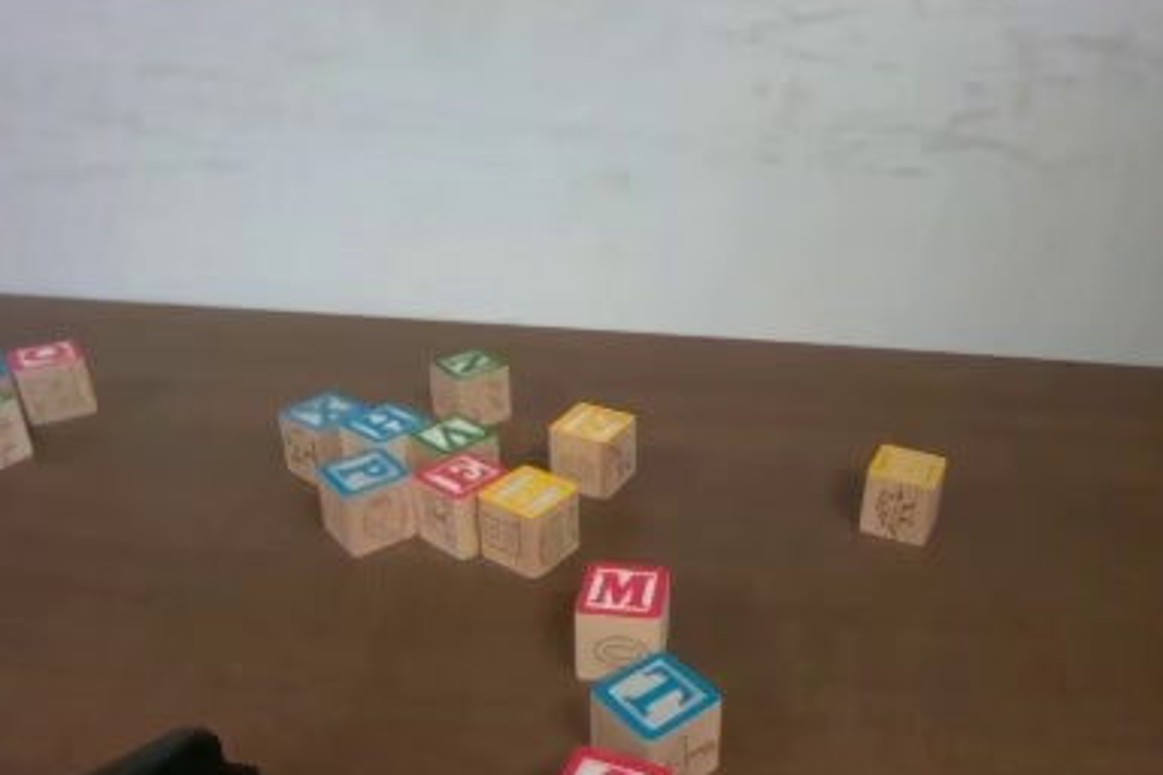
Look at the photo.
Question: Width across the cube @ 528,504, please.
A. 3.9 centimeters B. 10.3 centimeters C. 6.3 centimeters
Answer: A

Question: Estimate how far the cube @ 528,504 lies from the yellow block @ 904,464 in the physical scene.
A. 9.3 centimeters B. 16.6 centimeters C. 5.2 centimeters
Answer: B

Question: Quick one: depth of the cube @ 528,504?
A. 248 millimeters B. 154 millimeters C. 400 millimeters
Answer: C

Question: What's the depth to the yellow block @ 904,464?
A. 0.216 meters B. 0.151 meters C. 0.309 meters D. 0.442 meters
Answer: D

